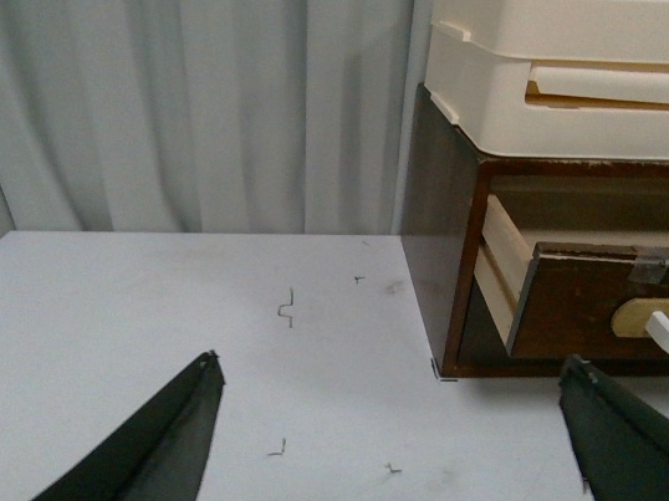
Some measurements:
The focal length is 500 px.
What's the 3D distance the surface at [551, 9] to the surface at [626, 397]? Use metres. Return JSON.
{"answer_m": 0.31}
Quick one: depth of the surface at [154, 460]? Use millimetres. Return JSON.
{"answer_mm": 72}
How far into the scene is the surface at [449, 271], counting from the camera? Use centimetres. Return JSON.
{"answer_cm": 42}
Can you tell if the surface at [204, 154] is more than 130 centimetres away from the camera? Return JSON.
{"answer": false}
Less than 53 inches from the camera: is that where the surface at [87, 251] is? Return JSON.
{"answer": true}
